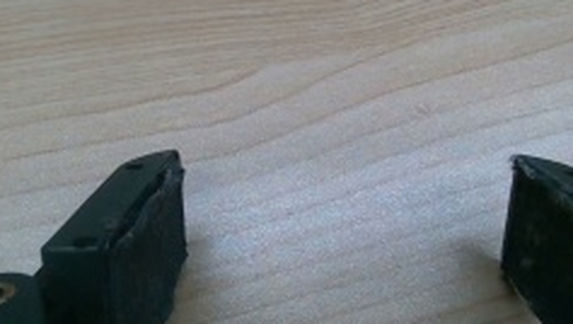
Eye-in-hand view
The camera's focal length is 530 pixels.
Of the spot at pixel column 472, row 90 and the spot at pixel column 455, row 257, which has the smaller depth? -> spot at pixel column 455, row 257
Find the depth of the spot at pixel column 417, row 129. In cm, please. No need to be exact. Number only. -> 13
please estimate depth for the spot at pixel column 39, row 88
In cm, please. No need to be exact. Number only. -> 13
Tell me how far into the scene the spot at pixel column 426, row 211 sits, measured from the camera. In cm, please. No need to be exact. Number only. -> 12
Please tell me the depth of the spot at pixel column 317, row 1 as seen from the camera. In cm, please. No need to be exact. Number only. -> 15
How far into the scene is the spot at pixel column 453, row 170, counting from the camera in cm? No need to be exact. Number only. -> 12
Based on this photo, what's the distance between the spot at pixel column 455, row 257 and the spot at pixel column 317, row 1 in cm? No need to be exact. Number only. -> 8
